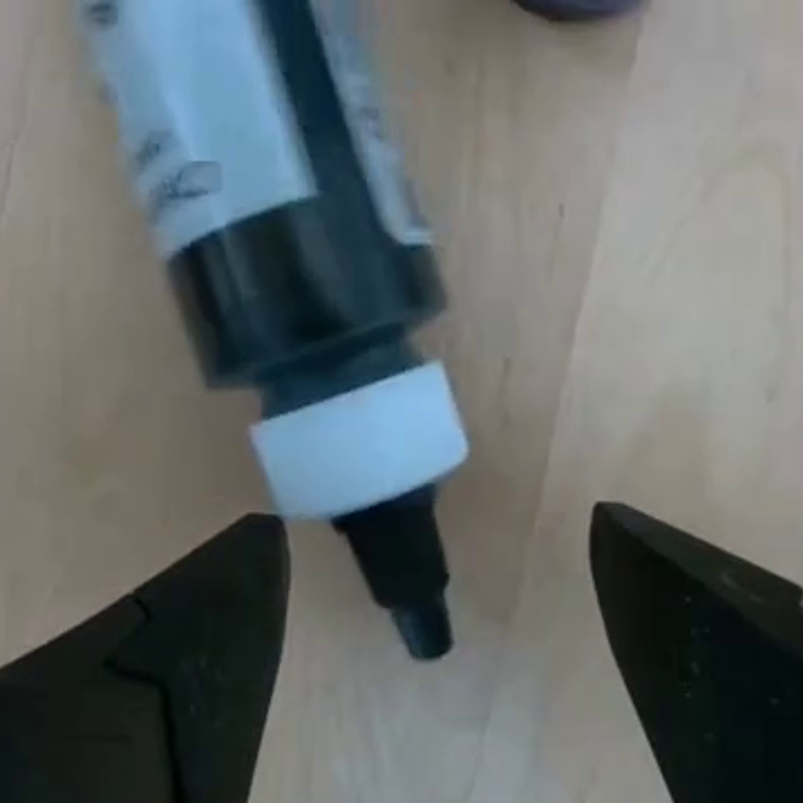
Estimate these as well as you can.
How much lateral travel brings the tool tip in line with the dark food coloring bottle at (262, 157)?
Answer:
Just about 2.4 cm left.
